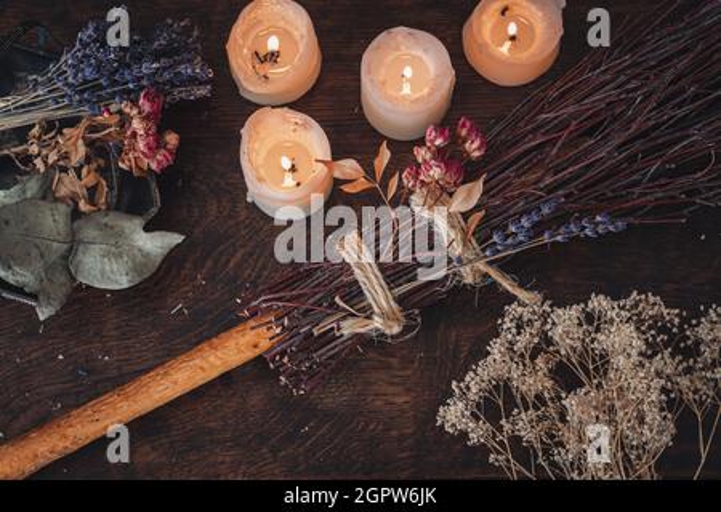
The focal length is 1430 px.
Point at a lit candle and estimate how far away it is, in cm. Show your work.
Position in the image: (406, 82)
Edge pixels: (401, 140), (410, 29)
Size in the image = √((410 - 401)² + (140 - 29)²) = 111 px
Real size ≈ 7.9 cm
Depth = focal length · real size / size in the image = 1430 · 7.9 / 111 = 101.8 cm
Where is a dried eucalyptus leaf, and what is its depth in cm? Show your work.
Position in the image: (117, 250)
Edge pixels: (71, 255), (183, 239)
Size in the image = √((183 - 71)² + (255 - 239)²) = 113 px
Real size ≈ 8.0 cm
Depth = focal length · real size / size in the image = 1430 · 8.0 / 113 = 101.2 cm
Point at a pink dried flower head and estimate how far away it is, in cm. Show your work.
Position in the image: (443, 173)
Edge pixels: (420, 172), (462, 176)
Size in the image = √((462 - 420)² + (176 - 172)²) = 42 px
Real size ≈ 2.9 cm
Depth = focal length · real size / size in the image = 1430 · 2.9 / 42 = 98.7 cm
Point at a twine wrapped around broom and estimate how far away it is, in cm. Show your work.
Position in the image: (465, 247)
Edge pixels: (412, 194), (526, 303)
Size in the image = √((526 - 412)² + (303 - 194)²) = 158 px
Real size ≈ 10.9 cm
Depth = focal length · real size / size in the image = 1430 · 10.9 / 158 = 98.7 cm
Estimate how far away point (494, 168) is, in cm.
101.1
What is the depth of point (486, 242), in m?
1.012
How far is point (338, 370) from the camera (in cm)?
103.5
